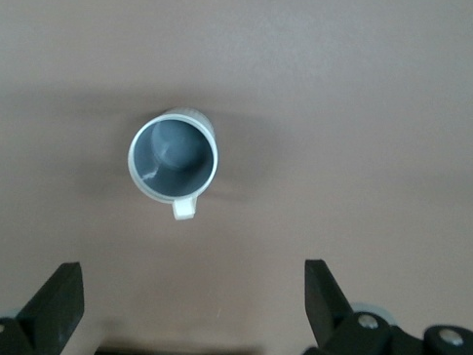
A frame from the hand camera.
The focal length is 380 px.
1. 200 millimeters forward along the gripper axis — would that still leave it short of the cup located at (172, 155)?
yes
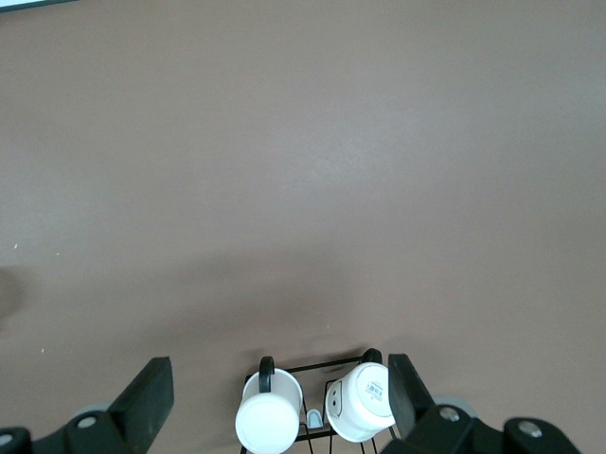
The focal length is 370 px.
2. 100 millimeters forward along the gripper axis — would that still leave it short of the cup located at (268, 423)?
yes
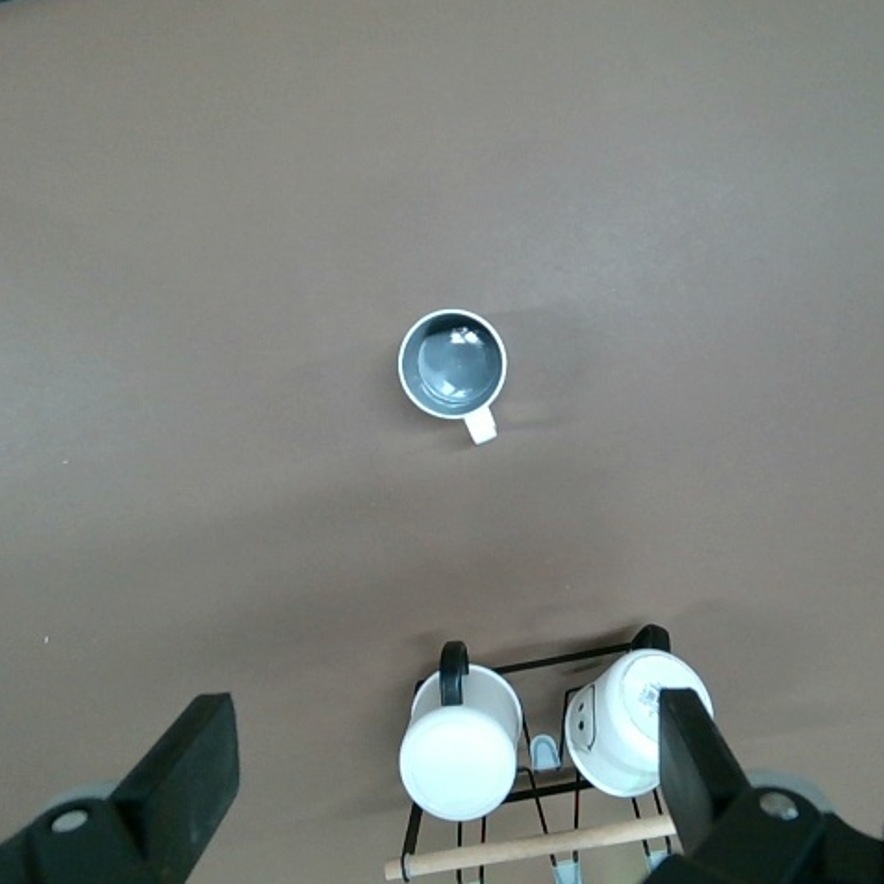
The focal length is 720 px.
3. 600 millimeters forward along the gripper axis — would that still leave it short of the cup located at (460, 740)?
no
